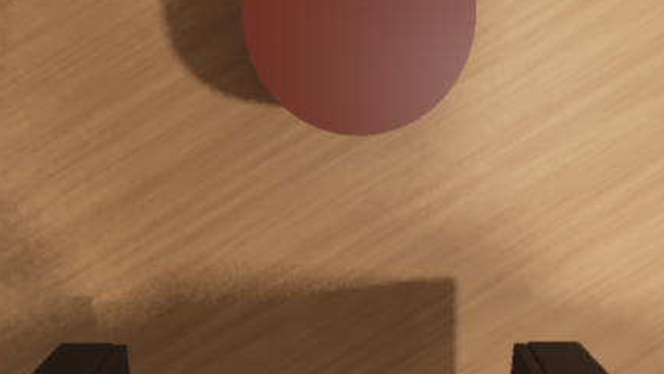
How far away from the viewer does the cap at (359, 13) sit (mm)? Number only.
69
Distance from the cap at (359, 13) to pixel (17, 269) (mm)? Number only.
67
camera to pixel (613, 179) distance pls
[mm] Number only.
103
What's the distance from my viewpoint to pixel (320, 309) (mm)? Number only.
102
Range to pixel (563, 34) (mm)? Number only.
96
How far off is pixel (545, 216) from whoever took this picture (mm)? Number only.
104
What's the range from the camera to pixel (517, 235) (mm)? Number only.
104
